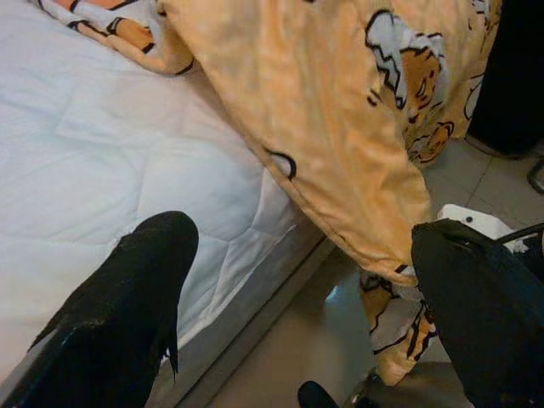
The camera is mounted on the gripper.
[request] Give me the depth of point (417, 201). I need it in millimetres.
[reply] 425 millimetres
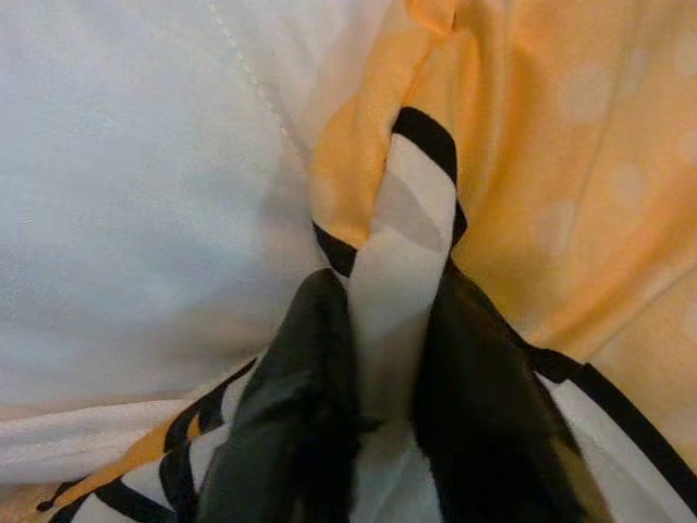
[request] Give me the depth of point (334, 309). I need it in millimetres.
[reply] 61 millimetres
